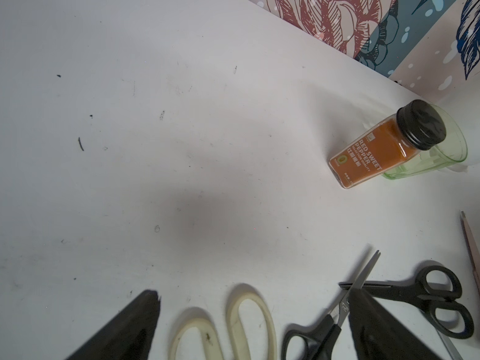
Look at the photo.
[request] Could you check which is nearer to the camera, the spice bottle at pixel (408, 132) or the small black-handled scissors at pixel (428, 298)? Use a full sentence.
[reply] In this photo, of the spice bottle at pixel (408, 132) and the small black-handled scissors at pixel (428, 298), the one closer to the camera is the spice bottle.
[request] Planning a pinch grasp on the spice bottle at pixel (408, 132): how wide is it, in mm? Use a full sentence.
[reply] The true width of the spice bottle at pixel (408, 132) is 42 mm.
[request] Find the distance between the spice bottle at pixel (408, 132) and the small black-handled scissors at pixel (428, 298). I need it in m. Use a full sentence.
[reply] The spice bottle at pixel (408, 132) and the small black-handled scissors at pixel (428, 298) sit about 0.190 m from each other.
